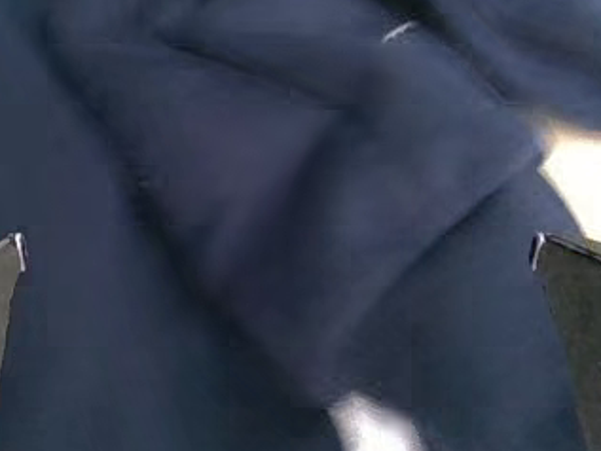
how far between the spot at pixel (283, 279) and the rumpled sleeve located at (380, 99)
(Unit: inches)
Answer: ~1.6in
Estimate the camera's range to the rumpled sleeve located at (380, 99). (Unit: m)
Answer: About 0.147m from the camera.
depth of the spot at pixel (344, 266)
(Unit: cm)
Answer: It's 13.4cm away.
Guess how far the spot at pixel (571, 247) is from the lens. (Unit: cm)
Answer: Close to 10.0cm.
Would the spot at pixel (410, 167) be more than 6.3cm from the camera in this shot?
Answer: Yes.
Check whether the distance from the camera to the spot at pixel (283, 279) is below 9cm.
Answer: No.
